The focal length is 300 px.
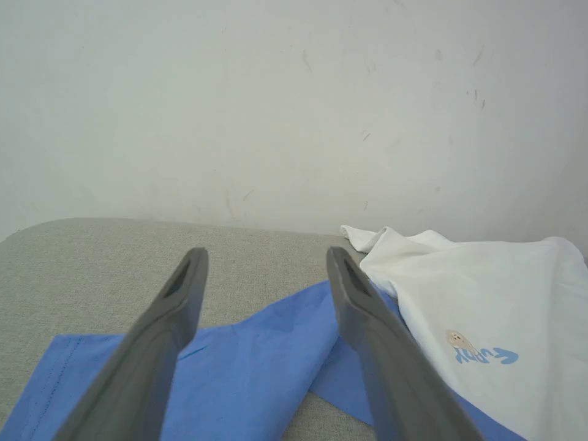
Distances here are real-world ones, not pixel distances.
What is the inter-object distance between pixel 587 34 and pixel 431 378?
2.197 feet

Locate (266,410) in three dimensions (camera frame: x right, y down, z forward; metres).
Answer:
(-0.017, 0.117, 0.188)

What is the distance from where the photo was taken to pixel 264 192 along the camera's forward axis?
1.893ft

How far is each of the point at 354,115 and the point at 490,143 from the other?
9.89 inches

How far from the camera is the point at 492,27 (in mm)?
453

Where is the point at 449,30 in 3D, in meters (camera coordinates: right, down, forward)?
(0.235, -0.287, 0.454)

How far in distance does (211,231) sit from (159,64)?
0.284 metres

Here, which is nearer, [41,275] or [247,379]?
[247,379]

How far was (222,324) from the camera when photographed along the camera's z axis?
0.258 meters

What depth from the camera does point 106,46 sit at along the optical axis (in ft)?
1.461

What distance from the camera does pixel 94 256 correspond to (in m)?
0.337

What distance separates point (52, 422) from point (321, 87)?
502mm

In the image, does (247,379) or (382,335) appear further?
(247,379)

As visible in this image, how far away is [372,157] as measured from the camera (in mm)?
550

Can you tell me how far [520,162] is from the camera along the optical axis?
1.843ft

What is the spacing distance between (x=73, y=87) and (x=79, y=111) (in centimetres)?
3.8

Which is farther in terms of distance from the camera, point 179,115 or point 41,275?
point 179,115

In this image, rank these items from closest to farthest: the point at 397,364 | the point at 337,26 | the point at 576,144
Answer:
the point at 397,364, the point at 337,26, the point at 576,144

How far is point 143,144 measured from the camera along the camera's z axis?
0.524m

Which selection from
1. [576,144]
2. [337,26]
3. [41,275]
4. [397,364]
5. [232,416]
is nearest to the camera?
[397,364]

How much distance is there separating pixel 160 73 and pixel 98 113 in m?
0.135

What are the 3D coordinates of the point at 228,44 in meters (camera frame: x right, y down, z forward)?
(-0.101, -0.272, 0.453)

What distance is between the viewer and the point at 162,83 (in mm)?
476
